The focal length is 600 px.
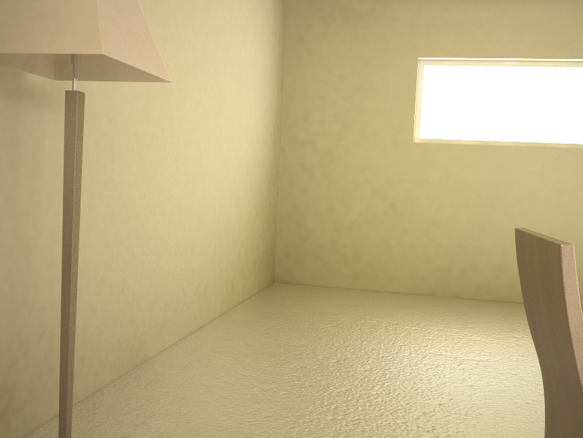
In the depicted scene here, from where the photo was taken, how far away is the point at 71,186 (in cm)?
212

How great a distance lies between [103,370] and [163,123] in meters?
1.42

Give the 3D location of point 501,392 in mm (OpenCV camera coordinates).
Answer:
(1142, 941, 3245)

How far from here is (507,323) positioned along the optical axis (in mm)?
4958

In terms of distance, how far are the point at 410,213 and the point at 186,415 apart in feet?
12.5

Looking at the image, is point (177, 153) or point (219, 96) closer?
point (177, 153)

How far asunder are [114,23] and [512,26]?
190 inches

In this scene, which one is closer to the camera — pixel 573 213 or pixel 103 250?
pixel 103 250

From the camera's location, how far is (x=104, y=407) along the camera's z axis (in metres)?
2.81

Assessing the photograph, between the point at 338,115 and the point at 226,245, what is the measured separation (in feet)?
6.94

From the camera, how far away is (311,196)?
627 cm

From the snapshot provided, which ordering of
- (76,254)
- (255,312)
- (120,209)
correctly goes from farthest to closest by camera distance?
1. (255,312)
2. (120,209)
3. (76,254)

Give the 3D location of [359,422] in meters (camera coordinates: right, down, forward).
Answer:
(0.31, 0.93, 2.76)

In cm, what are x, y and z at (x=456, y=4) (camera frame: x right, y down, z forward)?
(162, -211, 584)

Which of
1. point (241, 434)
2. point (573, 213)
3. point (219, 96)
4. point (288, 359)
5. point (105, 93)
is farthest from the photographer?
point (573, 213)

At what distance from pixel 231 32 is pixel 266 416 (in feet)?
9.76

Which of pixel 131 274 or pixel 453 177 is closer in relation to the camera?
pixel 131 274

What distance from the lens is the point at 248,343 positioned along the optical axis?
4000 millimetres

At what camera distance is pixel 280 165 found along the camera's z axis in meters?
6.32

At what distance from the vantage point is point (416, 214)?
19.8 ft

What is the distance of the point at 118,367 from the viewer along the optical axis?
320 cm

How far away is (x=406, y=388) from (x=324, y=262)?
3081 mm

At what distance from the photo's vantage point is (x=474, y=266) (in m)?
5.93
